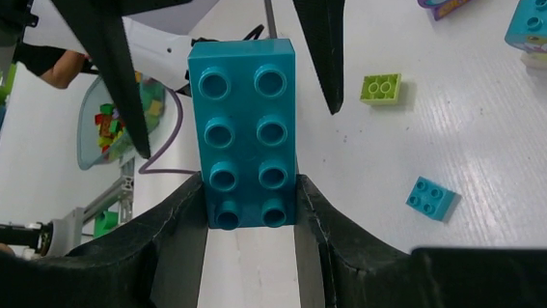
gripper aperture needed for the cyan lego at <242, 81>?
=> 0.030 metres
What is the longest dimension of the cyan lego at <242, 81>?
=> 0.063 metres
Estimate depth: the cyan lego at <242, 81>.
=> 0.111 metres
